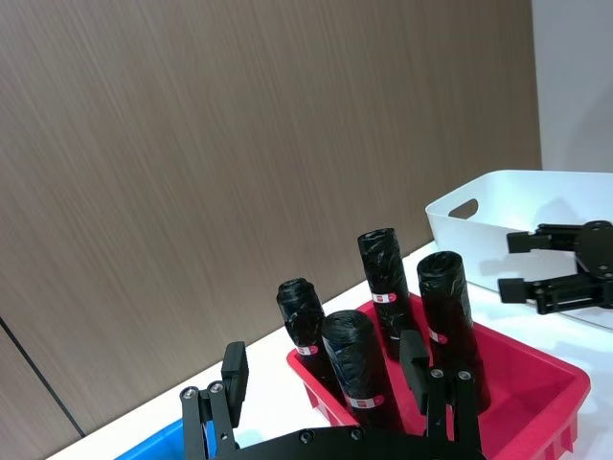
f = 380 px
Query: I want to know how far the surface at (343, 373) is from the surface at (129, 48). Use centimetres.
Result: 45.0
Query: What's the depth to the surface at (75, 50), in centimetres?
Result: 44.0
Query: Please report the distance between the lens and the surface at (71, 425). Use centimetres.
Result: 50.4
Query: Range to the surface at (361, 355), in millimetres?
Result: 296
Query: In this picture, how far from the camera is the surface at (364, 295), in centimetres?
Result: 65.1
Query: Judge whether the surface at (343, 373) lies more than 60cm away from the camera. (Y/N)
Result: N
